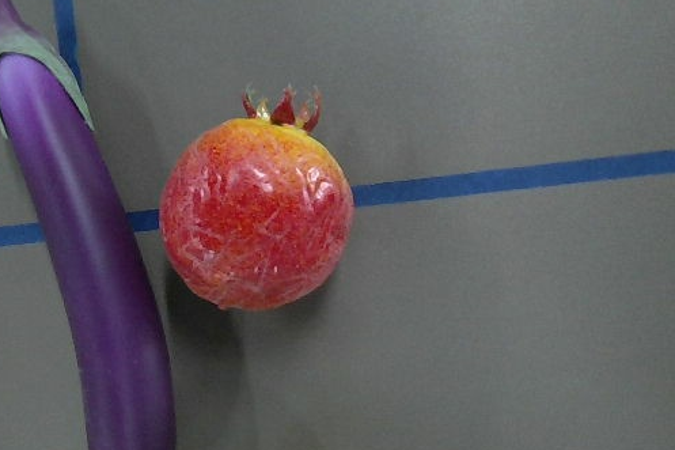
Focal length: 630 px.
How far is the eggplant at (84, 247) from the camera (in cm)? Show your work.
Actual size ≈ 4.0 cm
Edge pixels: (51, 257), (133, 234)
Size in pixels = √((133 - 51)² + (257 - 234)²) = 85 px
Depth = focal length × actual size / size in pixels = 630 × 4.0 / 85 = 29.6 cm
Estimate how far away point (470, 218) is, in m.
0.285
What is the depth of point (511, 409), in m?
0.285
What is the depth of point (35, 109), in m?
0.281
